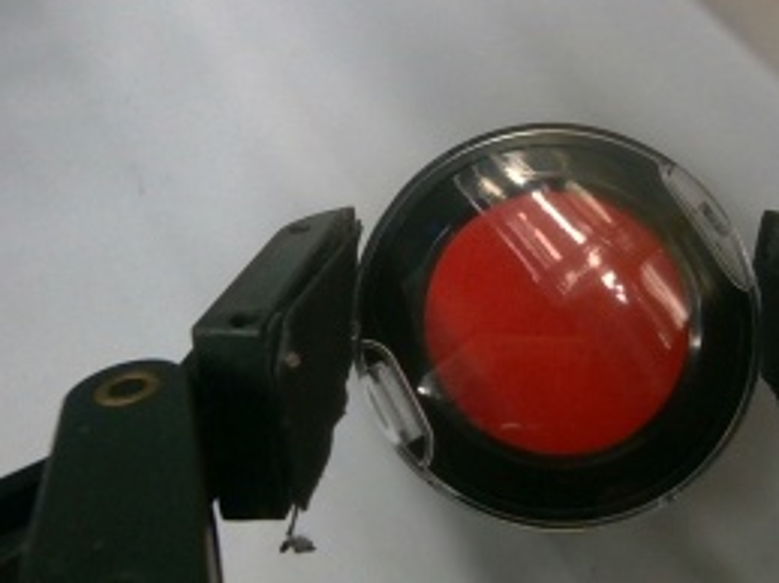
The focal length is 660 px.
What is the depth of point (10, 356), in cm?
14.8
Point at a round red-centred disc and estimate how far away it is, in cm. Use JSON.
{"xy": [560, 323], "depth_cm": 8.2}
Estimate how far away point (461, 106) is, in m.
0.17
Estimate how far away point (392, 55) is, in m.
0.17
